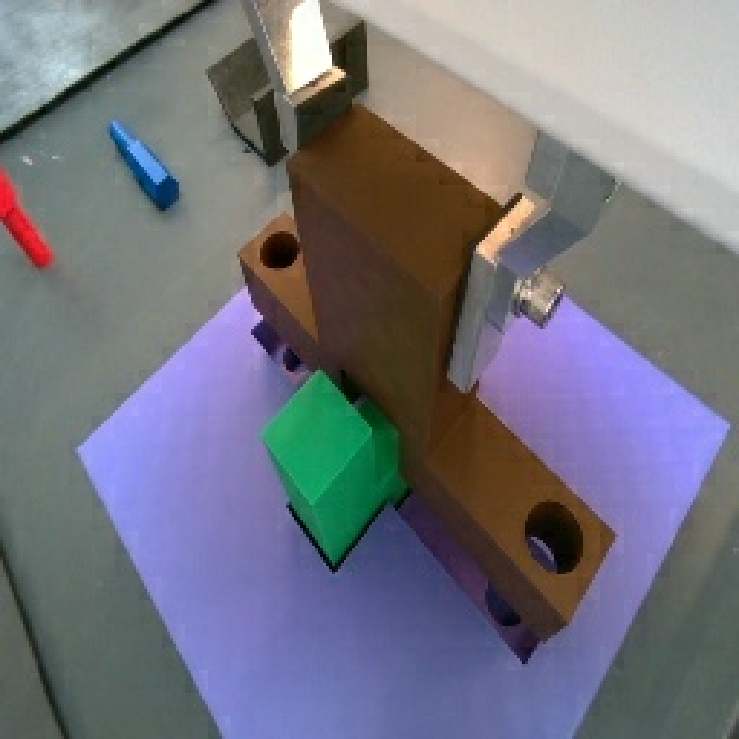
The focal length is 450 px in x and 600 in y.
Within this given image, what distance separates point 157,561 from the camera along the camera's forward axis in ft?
0.678

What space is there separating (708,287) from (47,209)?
1.743 feet

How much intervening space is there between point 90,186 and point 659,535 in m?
0.468

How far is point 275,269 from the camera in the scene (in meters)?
0.226

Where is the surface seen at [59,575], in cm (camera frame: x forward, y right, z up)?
(26.3, -17.8, -9.0)

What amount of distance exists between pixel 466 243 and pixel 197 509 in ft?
0.526

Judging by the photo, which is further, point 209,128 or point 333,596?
point 209,128

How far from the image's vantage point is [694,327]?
0.297 metres

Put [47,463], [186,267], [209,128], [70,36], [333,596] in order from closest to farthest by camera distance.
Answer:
1. [333,596]
2. [47,463]
3. [186,267]
4. [209,128]
5. [70,36]

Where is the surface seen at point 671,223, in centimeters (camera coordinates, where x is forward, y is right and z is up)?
(33.5, 23.3, 8.4)

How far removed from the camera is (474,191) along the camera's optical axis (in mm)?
131

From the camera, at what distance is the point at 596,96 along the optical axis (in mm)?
60

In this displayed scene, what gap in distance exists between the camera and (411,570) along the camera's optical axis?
0.645 feet

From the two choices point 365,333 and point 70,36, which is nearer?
point 365,333

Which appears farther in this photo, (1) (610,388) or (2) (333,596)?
(1) (610,388)

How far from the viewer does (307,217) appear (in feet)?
0.493

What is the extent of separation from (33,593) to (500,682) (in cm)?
26.0

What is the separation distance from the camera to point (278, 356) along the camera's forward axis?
0.897 feet

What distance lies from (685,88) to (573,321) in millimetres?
204

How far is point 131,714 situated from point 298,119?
0.234 meters

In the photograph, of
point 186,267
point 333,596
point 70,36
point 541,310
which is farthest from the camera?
point 70,36

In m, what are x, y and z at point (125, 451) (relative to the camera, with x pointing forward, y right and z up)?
(0.231, -0.121, -0.031)

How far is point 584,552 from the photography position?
15.9 centimetres
